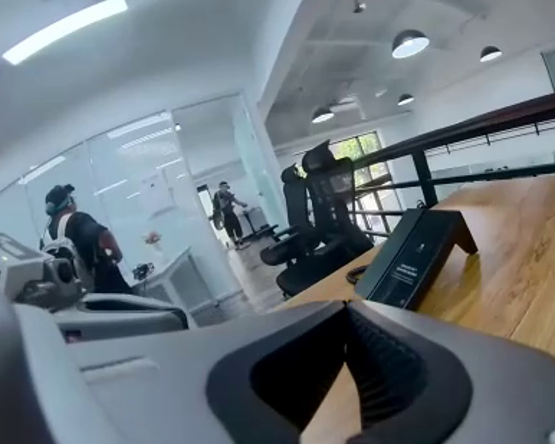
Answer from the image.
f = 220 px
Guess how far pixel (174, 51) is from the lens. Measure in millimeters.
2408 millimeters.

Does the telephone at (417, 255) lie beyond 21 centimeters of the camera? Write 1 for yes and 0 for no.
1

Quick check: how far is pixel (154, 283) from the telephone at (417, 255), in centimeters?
193.0 centimeters.

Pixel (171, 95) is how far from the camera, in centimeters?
255.9 centimeters.

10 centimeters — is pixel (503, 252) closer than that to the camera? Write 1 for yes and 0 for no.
0

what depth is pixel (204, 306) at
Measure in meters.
2.792 meters.

